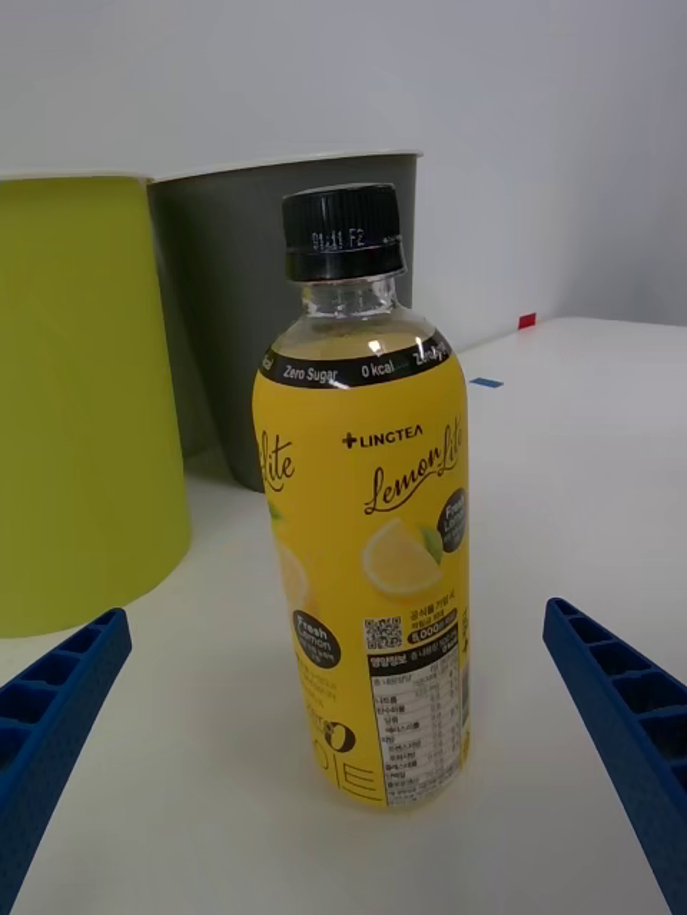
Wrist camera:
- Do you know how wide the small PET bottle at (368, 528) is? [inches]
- Around 2.3 in.
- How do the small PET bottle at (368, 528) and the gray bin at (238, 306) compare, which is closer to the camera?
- The small PET bottle.
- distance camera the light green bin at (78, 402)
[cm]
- Around 27.6 cm.
